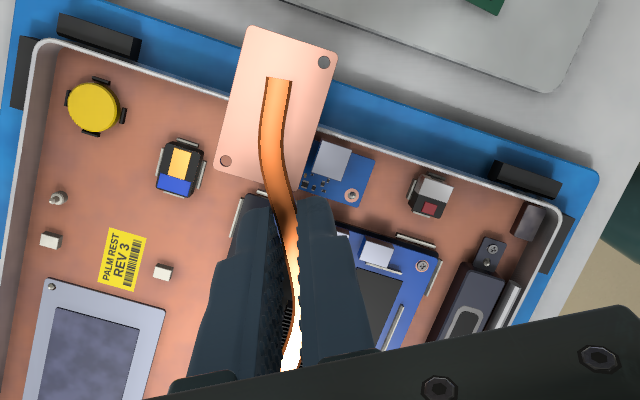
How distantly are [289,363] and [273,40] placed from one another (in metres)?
0.12

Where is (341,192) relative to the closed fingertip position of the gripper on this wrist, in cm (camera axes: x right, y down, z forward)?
(2.1, -1.3, 5.0)

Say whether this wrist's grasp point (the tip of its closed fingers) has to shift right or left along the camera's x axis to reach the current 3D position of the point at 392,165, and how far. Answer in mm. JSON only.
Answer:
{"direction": "right", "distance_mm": 44}

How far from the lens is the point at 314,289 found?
10.1cm

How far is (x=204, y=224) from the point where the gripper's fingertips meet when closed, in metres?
0.07

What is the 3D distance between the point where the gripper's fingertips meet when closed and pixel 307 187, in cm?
5.1

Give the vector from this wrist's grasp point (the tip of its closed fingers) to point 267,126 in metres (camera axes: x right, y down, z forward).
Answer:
(-0.006, -0.033, -0.013)

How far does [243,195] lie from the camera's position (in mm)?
205

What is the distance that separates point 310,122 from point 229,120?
1.04 inches

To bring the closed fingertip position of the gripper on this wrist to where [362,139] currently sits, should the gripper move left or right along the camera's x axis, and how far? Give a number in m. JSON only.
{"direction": "right", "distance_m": 0.029}

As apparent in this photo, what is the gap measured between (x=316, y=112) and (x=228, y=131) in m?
0.03

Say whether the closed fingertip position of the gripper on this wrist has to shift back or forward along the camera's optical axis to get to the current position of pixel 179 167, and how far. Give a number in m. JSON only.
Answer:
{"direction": "forward", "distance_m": 0.041}

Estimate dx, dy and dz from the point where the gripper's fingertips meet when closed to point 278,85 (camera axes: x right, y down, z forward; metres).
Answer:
(-0.002, -0.045, -0.016)

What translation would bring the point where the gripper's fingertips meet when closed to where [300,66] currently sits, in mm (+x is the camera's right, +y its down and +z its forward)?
(4, -52, -14)

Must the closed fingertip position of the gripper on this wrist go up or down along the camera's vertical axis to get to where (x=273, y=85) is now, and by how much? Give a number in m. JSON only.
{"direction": "up", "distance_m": 0.045}

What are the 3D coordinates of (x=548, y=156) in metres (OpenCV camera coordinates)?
(0.108, -0.021, 0.205)

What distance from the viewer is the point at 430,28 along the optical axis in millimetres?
192

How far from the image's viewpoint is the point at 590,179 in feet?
0.69

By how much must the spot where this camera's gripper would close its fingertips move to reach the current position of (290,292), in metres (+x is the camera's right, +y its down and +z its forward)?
(-0.004, 0.035, 0.059)

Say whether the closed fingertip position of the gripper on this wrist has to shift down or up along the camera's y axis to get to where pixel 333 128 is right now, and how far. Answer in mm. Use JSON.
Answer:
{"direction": "up", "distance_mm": 42}
